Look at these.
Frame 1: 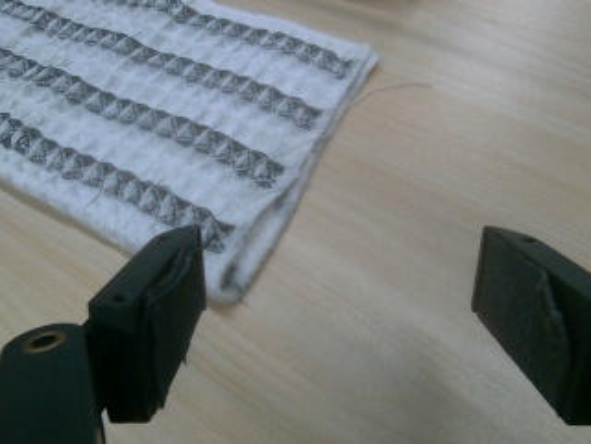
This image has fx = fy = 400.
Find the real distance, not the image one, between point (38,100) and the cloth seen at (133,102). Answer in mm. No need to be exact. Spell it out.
Forty-nine millimetres.
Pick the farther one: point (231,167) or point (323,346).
Point (231,167).
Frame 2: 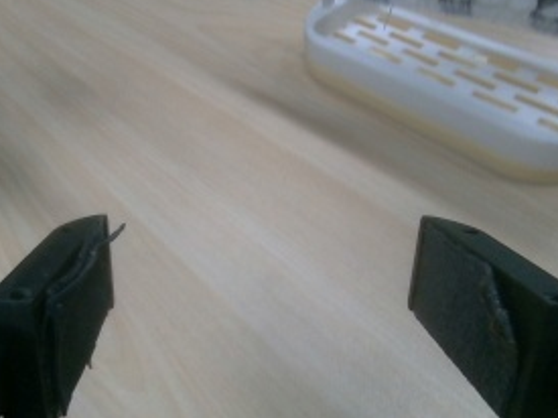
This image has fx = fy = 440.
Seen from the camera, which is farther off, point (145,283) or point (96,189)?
Point (96,189).
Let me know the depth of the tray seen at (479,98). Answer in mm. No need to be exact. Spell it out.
Two hundred twenty-seven millimetres.
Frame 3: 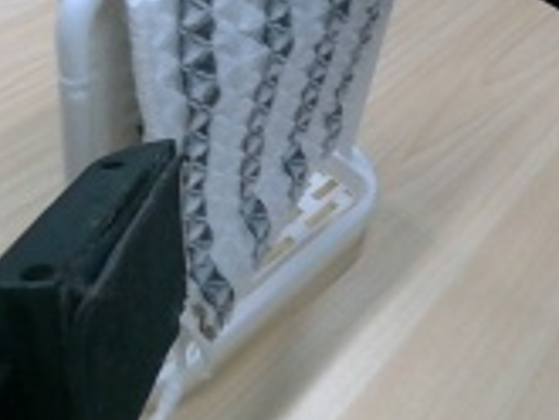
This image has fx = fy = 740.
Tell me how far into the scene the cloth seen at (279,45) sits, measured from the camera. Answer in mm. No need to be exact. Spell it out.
Two hundred eight millimetres.
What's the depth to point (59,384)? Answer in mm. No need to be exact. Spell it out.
Sixty-six millimetres.
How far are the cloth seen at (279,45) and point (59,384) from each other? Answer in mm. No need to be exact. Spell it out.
One hundred fifty-six millimetres.
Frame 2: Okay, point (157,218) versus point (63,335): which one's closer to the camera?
Point (63,335).
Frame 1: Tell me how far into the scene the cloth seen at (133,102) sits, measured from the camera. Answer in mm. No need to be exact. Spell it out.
One hundred eighty-nine millimetres.
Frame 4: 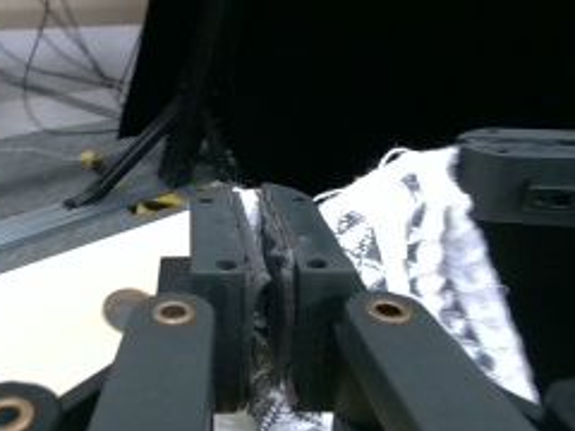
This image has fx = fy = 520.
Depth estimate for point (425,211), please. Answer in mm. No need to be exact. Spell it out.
One hundred sixty-four millimetres.
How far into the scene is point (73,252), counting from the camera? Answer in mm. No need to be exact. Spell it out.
Four hundred fifty millimetres.
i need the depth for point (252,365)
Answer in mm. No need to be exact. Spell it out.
Eighty-four millimetres.
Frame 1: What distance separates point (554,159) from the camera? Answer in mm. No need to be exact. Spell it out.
One hundred sixty-one millimetres.
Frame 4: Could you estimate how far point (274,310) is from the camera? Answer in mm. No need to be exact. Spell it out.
Eighty-seven millimetres.
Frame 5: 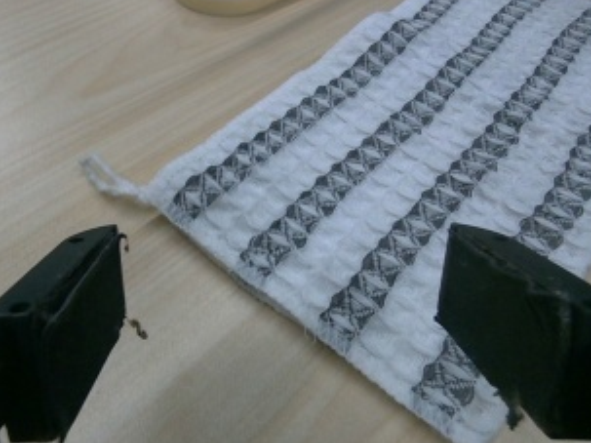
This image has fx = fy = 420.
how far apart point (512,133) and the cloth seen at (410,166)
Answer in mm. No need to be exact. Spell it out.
Fifty-three millimetres.
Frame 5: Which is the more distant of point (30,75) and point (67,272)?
Point (30,75).
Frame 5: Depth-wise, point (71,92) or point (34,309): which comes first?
Point (34,309).
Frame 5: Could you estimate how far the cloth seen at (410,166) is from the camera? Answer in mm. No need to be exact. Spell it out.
One hundred seventy-nine millimetres.
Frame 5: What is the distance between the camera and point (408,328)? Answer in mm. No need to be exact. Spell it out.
One hundred forty millimetres.
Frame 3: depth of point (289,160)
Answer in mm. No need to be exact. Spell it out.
Two hundred seventy-six millimetres.
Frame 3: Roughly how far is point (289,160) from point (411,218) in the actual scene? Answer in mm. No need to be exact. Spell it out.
One hundred twenty-three millimetres.
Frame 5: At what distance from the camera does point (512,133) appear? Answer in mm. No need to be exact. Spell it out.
One hundred ninety-six millimetres.
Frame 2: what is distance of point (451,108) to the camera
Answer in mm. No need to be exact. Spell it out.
Two hundred thirteen millimetres.
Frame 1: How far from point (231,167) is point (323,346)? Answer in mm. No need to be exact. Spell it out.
Eighty millimetres.
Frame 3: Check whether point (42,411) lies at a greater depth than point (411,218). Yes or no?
No.
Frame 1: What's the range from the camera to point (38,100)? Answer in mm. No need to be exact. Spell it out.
One hundred ninety-four millimetres.
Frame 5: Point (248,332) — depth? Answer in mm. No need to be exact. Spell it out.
One hundred thirty-three millimetres.
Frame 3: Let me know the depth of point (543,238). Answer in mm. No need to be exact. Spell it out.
Three hundred eighty-three millimetres.
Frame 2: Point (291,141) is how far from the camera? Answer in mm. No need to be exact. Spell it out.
Two hundred thirty-seven millimetres.
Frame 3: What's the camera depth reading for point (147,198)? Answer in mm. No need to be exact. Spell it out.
Eighty-four millimetres.
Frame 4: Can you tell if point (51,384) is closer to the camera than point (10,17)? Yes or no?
Yes.
